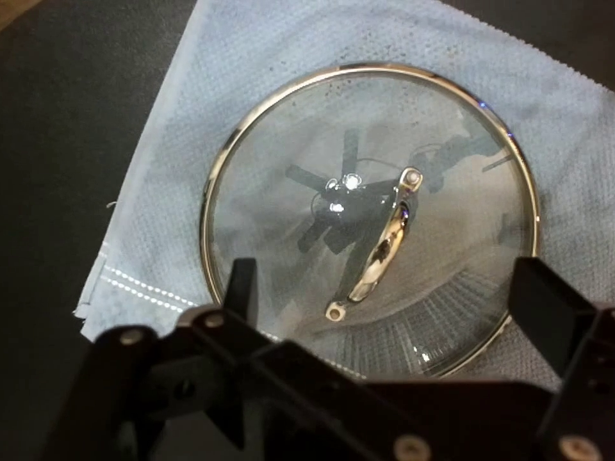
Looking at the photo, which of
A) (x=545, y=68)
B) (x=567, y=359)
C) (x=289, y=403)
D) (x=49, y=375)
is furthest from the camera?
(x=49, y=375)

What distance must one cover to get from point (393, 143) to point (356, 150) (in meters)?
0.028

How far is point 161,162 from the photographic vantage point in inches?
14.15

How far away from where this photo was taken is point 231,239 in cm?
36.5

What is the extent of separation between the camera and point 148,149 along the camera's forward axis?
0.359 m

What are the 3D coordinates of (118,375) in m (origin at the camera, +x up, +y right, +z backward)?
(-0.029, -0.038, -0.094)

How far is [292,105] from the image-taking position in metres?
0.351

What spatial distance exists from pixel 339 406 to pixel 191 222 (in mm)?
301

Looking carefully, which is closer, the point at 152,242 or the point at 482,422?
the point at 482,422

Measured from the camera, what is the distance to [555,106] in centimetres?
34.6

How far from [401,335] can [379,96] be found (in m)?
0.185

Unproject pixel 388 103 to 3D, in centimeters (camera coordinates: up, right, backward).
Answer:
(9.4, 6.0, -34.9)

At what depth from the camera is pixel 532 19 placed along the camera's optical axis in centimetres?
34.1

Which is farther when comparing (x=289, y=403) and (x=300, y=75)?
(x=300, y=75)

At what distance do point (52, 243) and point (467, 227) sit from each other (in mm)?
325

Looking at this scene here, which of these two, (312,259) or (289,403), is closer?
(289,403)

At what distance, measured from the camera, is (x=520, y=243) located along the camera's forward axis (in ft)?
1.173

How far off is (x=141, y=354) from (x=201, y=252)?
26.1 centimetres

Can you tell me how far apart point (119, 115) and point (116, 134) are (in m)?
0.014

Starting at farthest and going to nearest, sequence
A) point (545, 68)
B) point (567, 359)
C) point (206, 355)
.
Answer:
point (545, 68) → point (567, 359) → point (206, 355)

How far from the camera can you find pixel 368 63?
345mm

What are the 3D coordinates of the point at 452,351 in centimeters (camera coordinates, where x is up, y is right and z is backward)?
(-9.5, 11.4, -37.1)

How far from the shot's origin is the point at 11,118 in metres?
0.358
